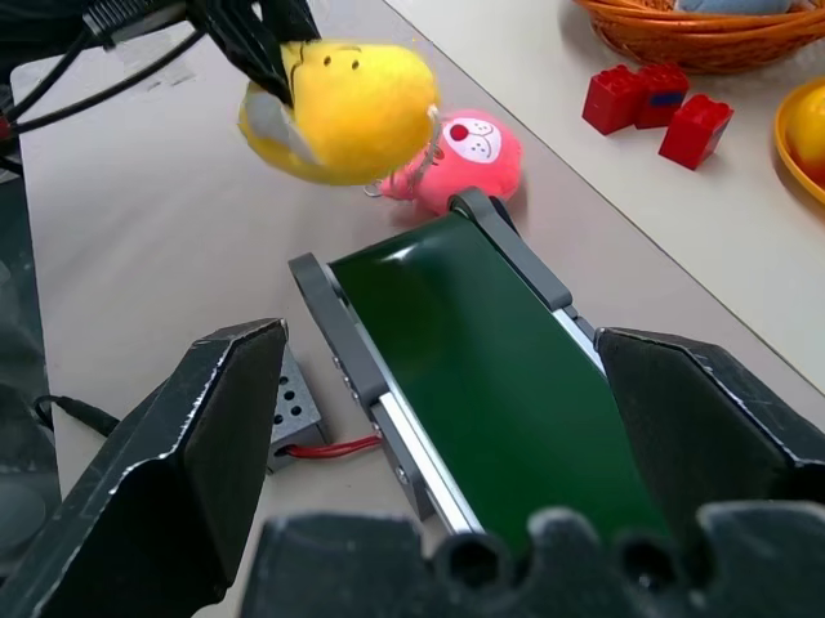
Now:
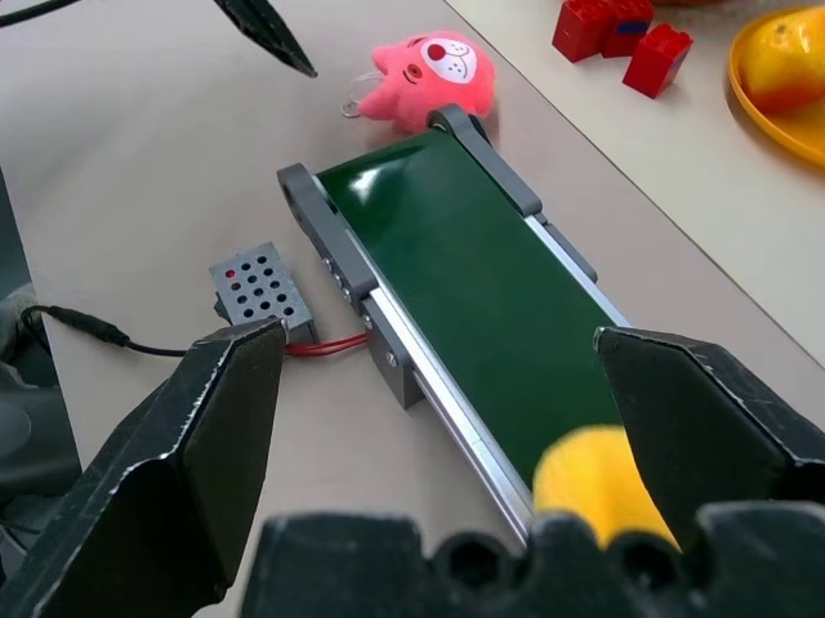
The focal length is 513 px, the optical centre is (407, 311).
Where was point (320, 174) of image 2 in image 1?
[332, 263]
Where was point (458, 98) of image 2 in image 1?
[480, 179]
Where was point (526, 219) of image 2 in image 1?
[554, 313]
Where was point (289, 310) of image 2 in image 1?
[297, 410]
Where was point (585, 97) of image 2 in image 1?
[619, 170]
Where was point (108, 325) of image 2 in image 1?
[113, 419]
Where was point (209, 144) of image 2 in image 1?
[231, 227]
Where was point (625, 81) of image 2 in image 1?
[662, 153]
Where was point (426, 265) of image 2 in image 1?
[441, 366]
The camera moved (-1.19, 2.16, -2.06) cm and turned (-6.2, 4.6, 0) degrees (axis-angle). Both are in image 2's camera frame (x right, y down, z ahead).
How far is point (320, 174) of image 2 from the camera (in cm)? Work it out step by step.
In image 1: (332, 263)
Lens distortion: small
Corrected for the turn = (332, 263) rotated by (6.2, -4.6, 0) degrees = (288, 205)
Parallax in x = 288 - 320 = -32 px
Pixels from centre = 288 - 407 = -119 px
Depth = (focal length * move right - pixels from centre * move ahead) / parallax = (513 * (-1.19) - (-119) * (-2.06)) / (-32) = (-610.47 - 245.14) / (-32) = -855.61 / (-32) = 26.7 cm
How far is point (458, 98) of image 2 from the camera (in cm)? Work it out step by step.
In image 1: (480, 179)
Lens distortion: small
Corrected for the turn = (480, 179) rotated by (6.2, -4.6, 0) degrees = (440, 119)
Parallax in y = 119 - 98 = 21 px
Pixels from centre = 119 - 311 = -192 px
Depth = (focal length * move down - pixels from centre * move ahead) / parallax = (513 * 2.16 - (-192) * (-2.06)) / 21 = (1108.08 - 395.52) / 21 = 712.56 / 21 = 33.9 cm
